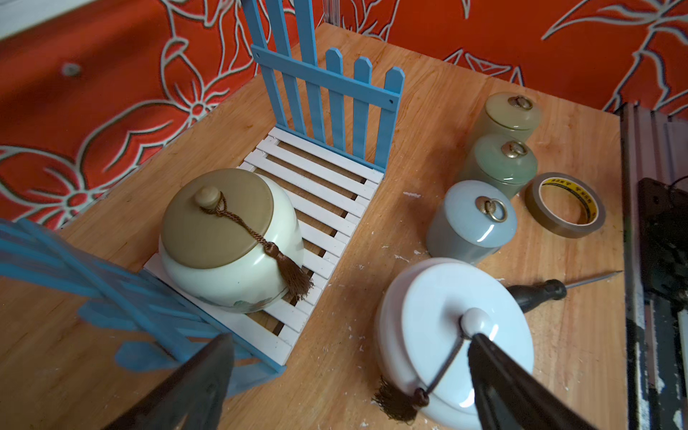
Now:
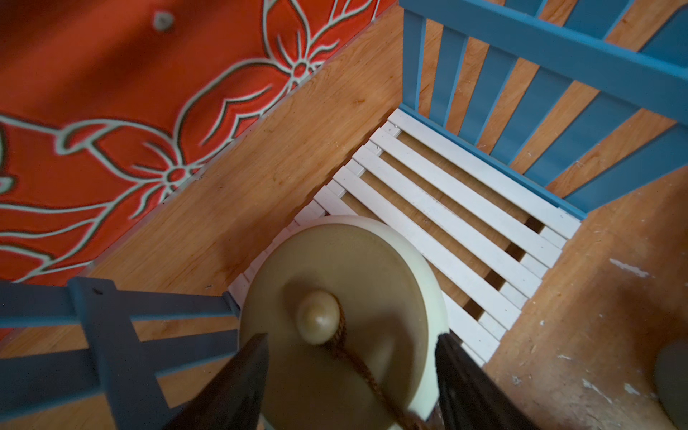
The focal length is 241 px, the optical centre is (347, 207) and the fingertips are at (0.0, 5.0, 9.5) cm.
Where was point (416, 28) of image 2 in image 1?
[269, 75]
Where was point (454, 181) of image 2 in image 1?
[318, 166]
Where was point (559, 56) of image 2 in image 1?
[330, 82]
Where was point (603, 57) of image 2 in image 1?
[343, 81]
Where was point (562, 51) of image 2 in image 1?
[329, 80]
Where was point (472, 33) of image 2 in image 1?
[295, 75]
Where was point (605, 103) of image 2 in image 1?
[357, 103]
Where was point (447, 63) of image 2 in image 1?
[291, 93]
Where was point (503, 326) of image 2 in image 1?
[348, 235]
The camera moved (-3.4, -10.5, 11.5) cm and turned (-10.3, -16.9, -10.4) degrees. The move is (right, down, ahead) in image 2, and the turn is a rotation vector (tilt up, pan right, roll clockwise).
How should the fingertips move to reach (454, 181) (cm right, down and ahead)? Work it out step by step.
In image 1: (318, 166)
Lens distortion: small
Without the rotation = (318, 166) rotated by (10.3, 16.9, 10.4) degrees = (402, 120)
Disparity in y = 120 - 181 = -61 px
Pixels from centre = 120 - 207 = -87 px
Depth = (focal length * move down - pixels from centre * move ahead) / disparity = (241 * (-10.5) - (-87) * 11.5) / (-61) = (-2530.5 - (-1000.5)) / (-61) = -1530 / (-61) = 25.1 cm
Right of the camera = (x - centre x) * depth / focal length = (454 - 347) * 25.1 / 241 = 11.1 cm
Down from the camera = (y - centre y) * depth / focal length = (181 - 207) * 25.1 / 241 = -2.7 cm
Offset = (right, down, depth) - fingertips = (11.1, -2.7, 25.1) - (0.0, 5.0, 9.5) = (11.1, -7.7, 15.6) cm
Between the fingers? no
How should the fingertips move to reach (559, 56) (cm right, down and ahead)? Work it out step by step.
In image 1: (330, 82)
Lens distortion: small
Without the rotation = (330, 82) rotated by (10.3, 16.9, 10.4) degrees = (436, 20)
Disparity in x = 436 - 559 = -123 px
Pixels from centre = 436 - 347 = 89 px
Depth = (focal length * move right - pixels from centre * move ahead) / disparity = (241 * (-3.4) - 89 * 11.5) / (-123) = (-819.4 - 1023.5) / (-123) = -1842.9 / (-123) = 15.0 cm
Right of the camera ~ 13.2 cm
Down from the camera ~ -8.9 cm
Offset = (right, down, depth) - fingertips = (13.2, -8.9, 15.0) - (0.0, 5.0, 9.5) = (13.2, -13.9, 5.5) cm
Between the fingers? no
